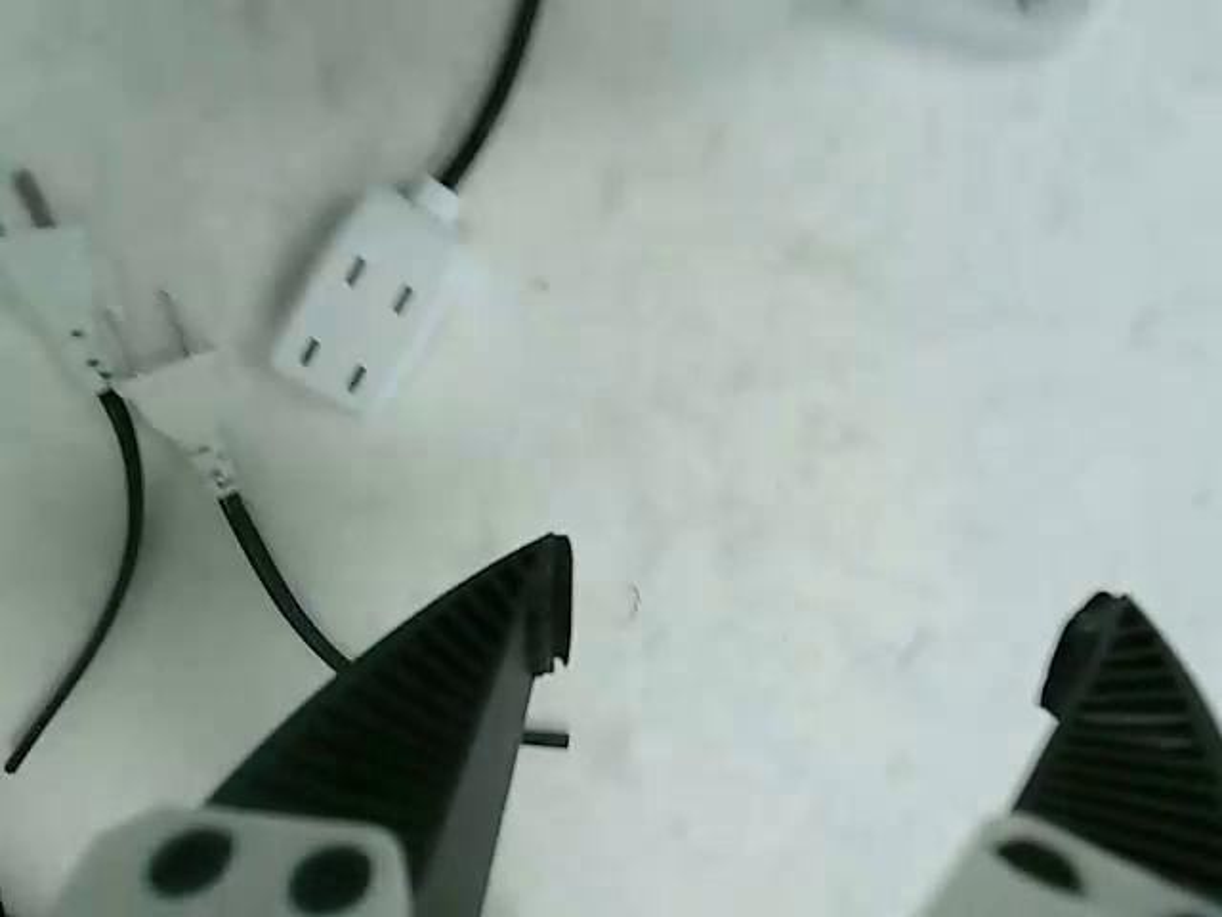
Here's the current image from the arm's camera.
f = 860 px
the white outlet socket at column 373, row 295 length estimate - 6.2cm.
measured distance the white outlet socket at column 373, row 295 to the plugs at column 69, row 302 - 7.9cm.
the white outlet socket at column 373, row 295 - width - 3.3cm.
distance camera to the white outlet socket at column 373, row 295 - 21.9cm.
